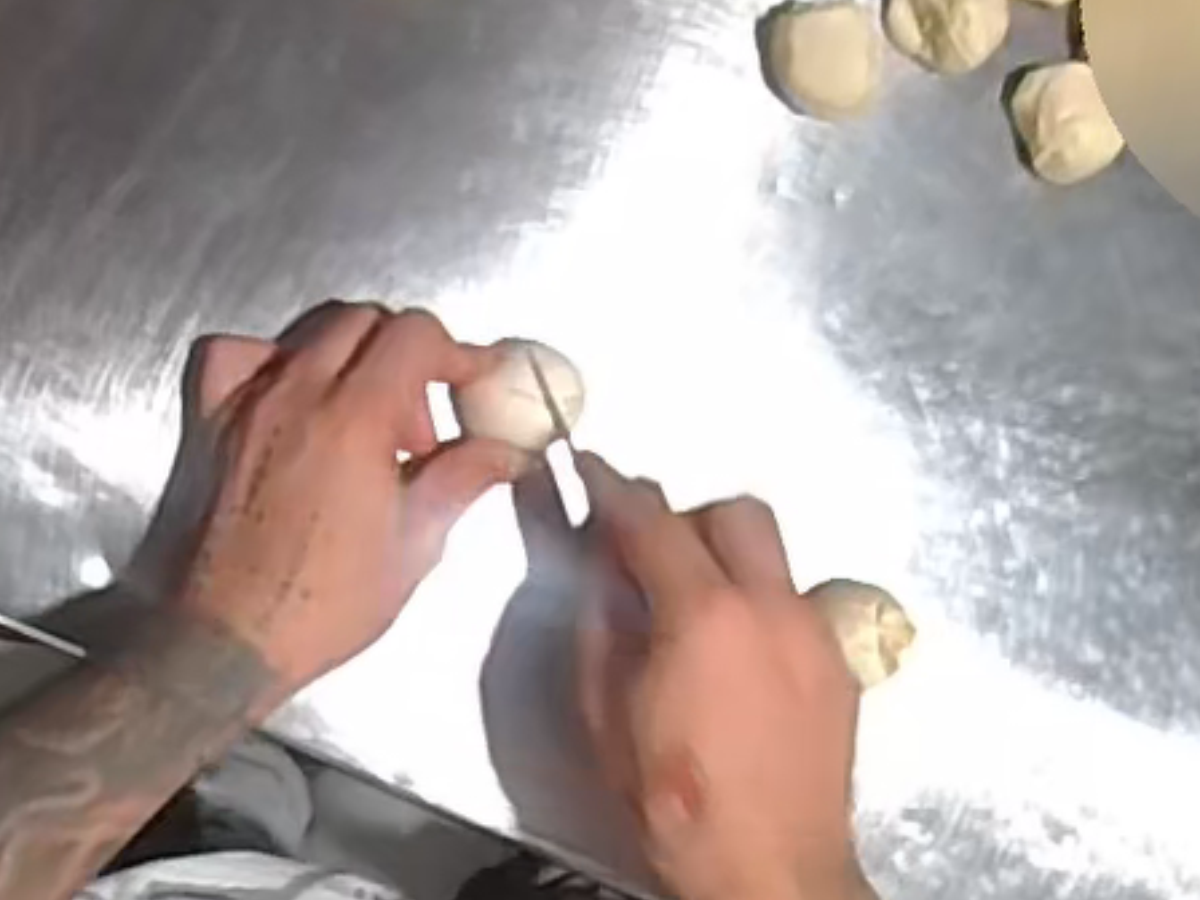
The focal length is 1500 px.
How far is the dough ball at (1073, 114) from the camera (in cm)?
59.6
